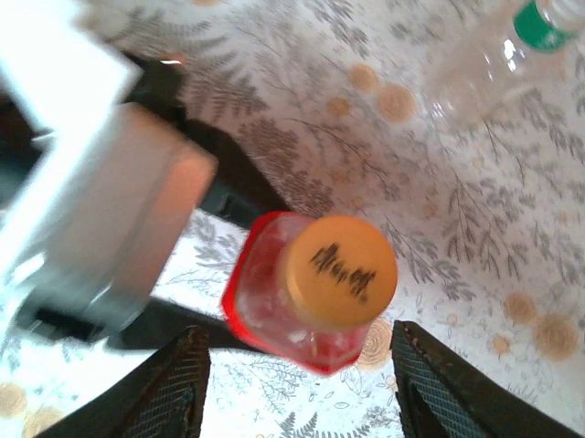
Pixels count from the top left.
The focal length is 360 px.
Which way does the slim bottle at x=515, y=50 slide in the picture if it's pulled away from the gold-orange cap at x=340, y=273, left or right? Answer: right
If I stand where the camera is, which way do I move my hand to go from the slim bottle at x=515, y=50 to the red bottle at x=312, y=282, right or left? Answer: left
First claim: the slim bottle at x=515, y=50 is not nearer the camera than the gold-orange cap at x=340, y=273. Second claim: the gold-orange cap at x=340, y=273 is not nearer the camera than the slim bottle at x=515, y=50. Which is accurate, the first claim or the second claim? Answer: the first claim
